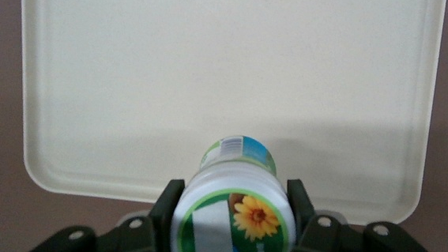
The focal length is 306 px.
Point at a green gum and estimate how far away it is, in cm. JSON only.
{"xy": [233, 216], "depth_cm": 12.3}
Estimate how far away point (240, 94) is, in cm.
28.8
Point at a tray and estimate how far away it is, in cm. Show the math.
Location: (236, 38)
Edges: (23, 59), (436, 76)
Size in pixels = √((436 - 23)² + (76 - 59)²) = 413 px
Real size ≈ 38.7 cm
Distance from the camera = focal length × real size / size in pixels = 306 × 38.7 / 413 = 28.7 cm
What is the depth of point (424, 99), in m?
0.276
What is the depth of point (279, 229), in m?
0.124
